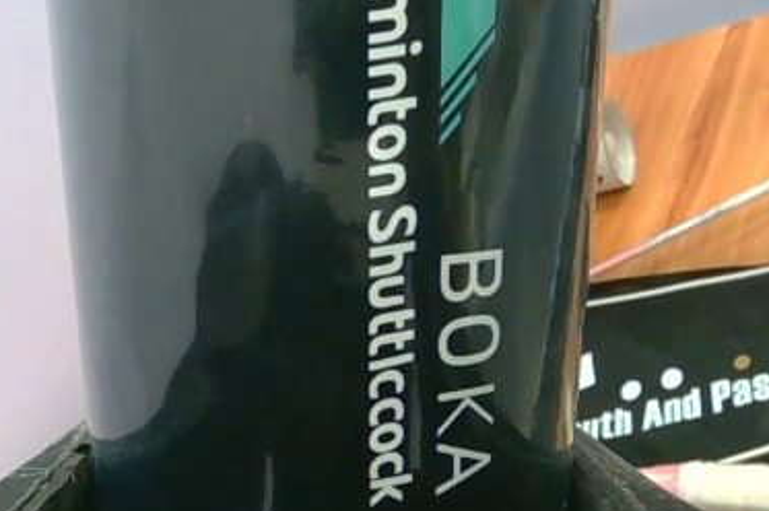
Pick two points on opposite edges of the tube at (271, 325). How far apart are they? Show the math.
Actual span ≈ 6.0 cm
Edge pixels: (81, 325), (578, 325)
Span in pixels = 578 - 81 = 497 px
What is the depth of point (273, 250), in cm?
9.2
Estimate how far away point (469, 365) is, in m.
0.10
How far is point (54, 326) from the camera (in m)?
0.78
